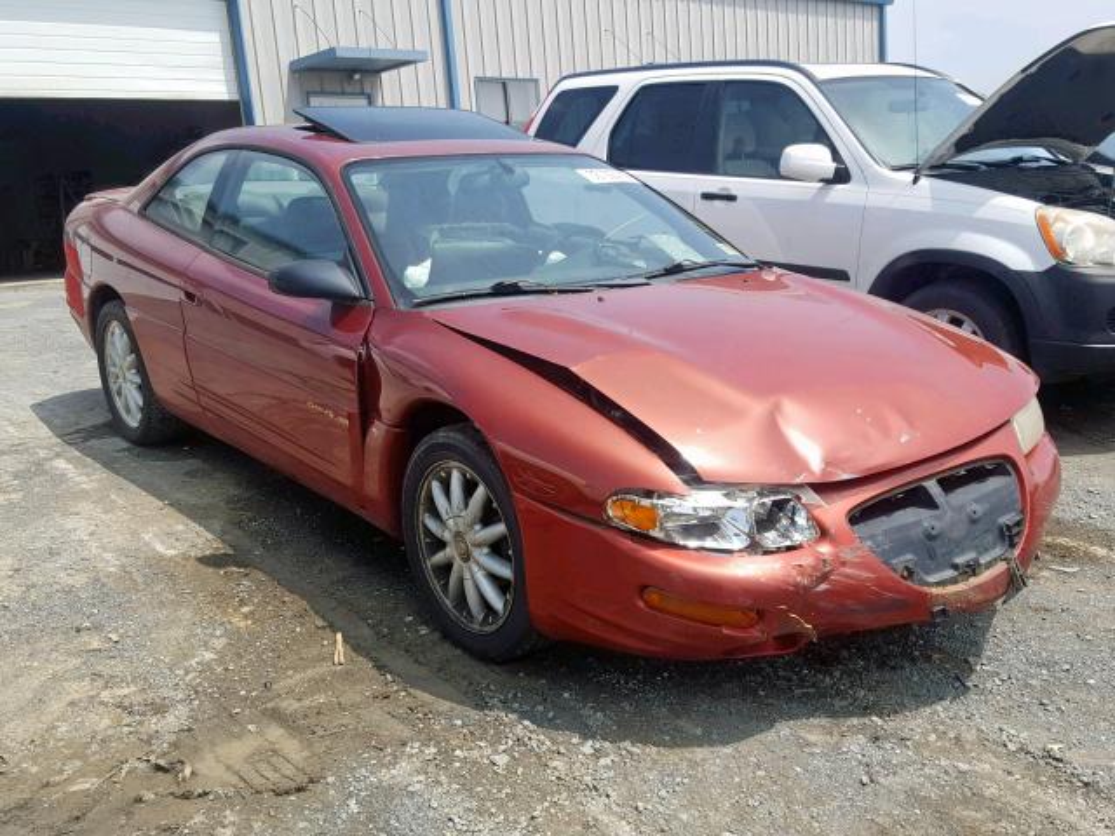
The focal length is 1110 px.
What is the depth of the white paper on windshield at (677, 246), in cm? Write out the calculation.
Endpoints: (644, 236), (703, 259)
True span ≈ 24.1 cm
Apparent span = √((703 − 644)² + (259 − 236)²) = 63 px
Depth = focal length × true span / apparent span = 1110 × 24.1 / 63 = 424.6 cm
